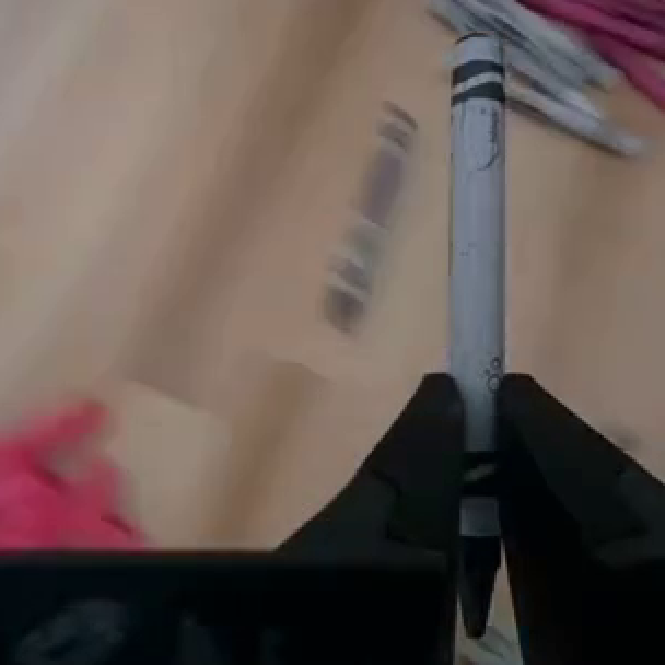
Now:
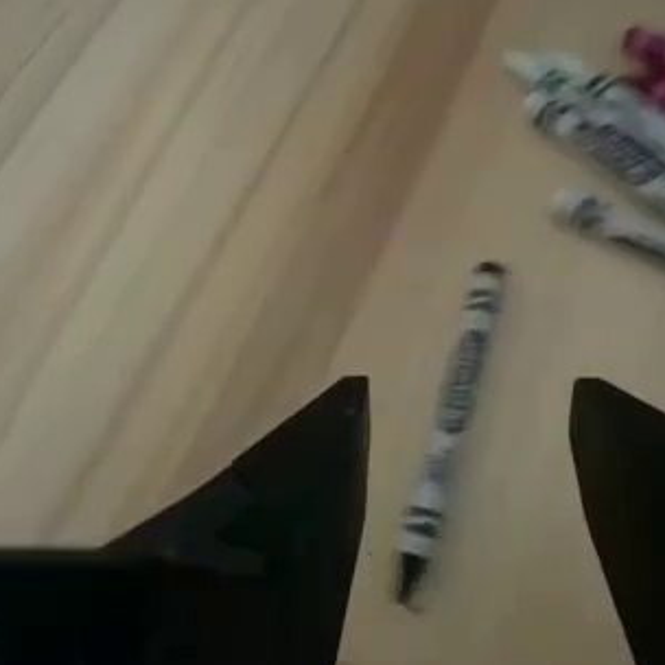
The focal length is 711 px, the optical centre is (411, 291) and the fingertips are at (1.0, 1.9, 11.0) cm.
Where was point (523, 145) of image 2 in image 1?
[421, 27]
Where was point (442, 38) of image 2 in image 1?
out of view
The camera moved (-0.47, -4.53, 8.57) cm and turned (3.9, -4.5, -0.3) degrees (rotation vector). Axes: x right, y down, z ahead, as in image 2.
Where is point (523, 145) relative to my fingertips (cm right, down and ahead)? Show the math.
Same point in image 1: (421, 27)
Lens distortion: small
Corrected for the turn = (421, 27) rotated by (-3.9, 4.5, 0.3) degrees = (477, 80)
Parallax in y = 80 - 145 = -65 px
Pixels from centre = 80 - 291 = -211 px
Depth = (focal length × move down - pixels from centre × move ahead) / parallax = (711 × (-4.53) - (-211) × 8.57) / (-65) = (-3220.83 - (-1808.27)) / (-65) = -1412.56 / (-65) = 21.7 cm
Right of the camera = (x - centre x) × depth / focal length = (523 - 411) × 21.7 / 711 = 3.4 cm
Down from the camera = (y - centre y) × depth / focal length = (145 - 291) × 21.7 / 711 = -4.5 cm
Offset = (right, down, depth) - fingertips = (3.4, -4.5, 21.7) - (1.0, 1.9, 11.0) = (2.4, -6.4, 10.7) cm
Between the fingers? no
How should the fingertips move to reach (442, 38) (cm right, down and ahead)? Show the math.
Same point in image 1: out of view, so can't triangulate
Estimated depth ≈ 24.7 cm
Right of the camera = (x - centre x) × depth / focal length = (442 - 411) × 24.7 / 711 = 1.1 cm
Down from the camera = (y - centre y) × depth / focal length = (38 - 291) × 24.7 / 711 = -8.8 cm
Offset = (right, down, depth) - fingertips = (1.1, -8.8, 24.7) - (1.0, 1.9, 11.0) = (0.1, -10.7, 13.7) cm
Between the fingers? no
